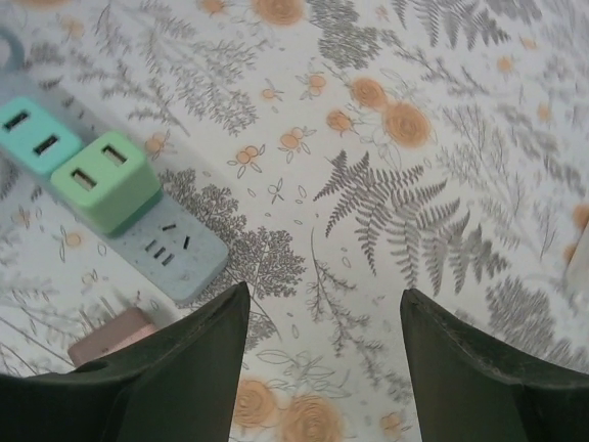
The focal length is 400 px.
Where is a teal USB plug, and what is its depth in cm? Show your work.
Position in the image: (35, 140)
Endpoints: (14, 161), (51, 116)
Apparent span = √((51 - 14)² + (161 - 116)²) = 58 px
Real span ≈ 2.7 cm
Distance = focal length · real span / apparent span = 400 · 2.7 / 58 = 18.6 cm
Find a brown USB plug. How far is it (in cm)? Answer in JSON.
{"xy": [130, 326], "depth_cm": 21.4}
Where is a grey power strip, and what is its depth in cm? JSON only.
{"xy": [167, 246], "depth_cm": 23.2}
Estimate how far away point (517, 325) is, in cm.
29.8
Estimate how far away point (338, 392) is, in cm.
25.5
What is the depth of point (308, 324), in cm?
26.4
